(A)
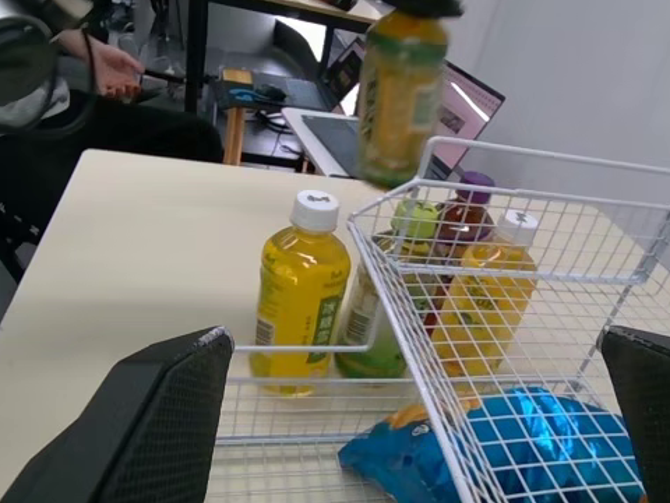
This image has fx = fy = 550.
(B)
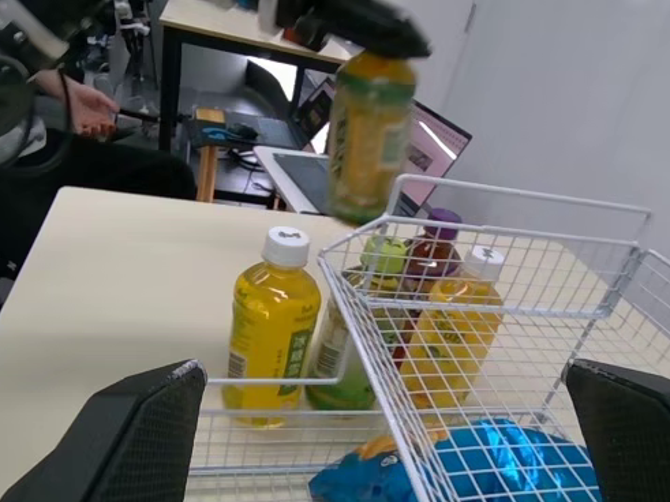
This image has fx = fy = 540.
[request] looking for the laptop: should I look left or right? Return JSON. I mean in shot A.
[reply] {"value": "right"}
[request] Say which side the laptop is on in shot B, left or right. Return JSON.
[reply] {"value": "right"}
